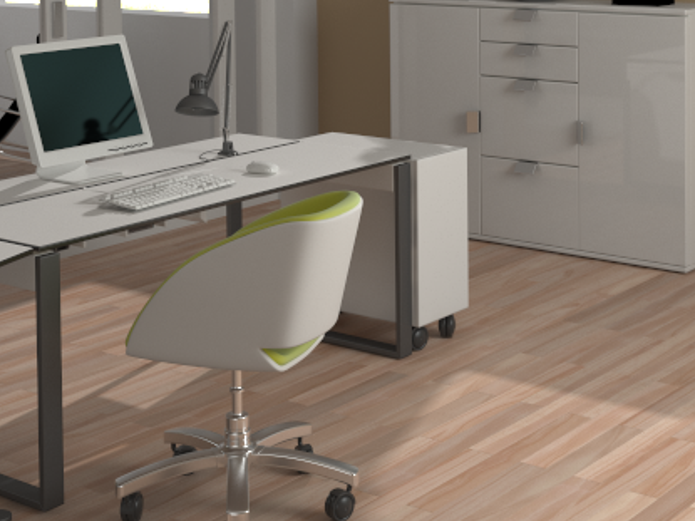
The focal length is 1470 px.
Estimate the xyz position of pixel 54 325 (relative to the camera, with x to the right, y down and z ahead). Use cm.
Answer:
(-75, 16, 394)

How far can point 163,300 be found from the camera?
12.4 ft

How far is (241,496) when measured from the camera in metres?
3.76

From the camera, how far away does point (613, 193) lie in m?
6.32

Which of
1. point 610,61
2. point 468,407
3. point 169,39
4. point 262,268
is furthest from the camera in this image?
point 169,39

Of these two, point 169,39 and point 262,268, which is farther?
point 169,39

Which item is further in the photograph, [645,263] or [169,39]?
[169,39]

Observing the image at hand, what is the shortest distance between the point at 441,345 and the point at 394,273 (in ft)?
1.05

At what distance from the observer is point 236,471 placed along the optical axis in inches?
152

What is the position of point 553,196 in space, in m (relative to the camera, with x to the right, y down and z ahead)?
(0.90, -0.27, 6.51)

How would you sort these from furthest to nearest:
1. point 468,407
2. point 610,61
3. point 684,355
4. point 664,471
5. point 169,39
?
point 169,39 > point 610,61 > point 684,355 > point 468,407 > point 664,471

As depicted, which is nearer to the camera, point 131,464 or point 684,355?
point 131,464

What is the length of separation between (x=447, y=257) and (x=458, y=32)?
1.71 m

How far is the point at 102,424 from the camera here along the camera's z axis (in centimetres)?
464

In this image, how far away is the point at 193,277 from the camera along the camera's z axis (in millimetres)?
3737

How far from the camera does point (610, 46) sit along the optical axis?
20.2 ft

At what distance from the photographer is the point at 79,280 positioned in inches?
247

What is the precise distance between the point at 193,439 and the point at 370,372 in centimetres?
106

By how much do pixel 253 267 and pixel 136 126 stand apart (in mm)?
1310

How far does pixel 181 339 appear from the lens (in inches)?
149

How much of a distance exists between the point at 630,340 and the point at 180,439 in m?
1.87

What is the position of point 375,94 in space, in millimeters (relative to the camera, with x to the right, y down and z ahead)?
(143, -831, 7488)

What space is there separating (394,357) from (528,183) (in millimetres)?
1644
